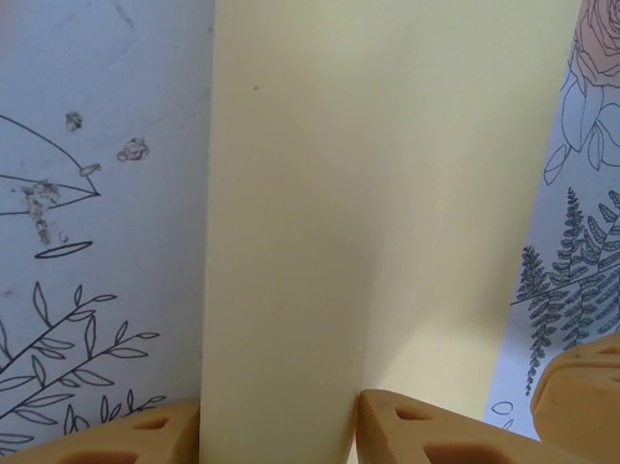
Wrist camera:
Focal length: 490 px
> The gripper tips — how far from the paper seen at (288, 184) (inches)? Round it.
Something like 2 in.
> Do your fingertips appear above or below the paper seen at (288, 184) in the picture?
The fingertips appear below the paper seen at (288, 184) in the picture.
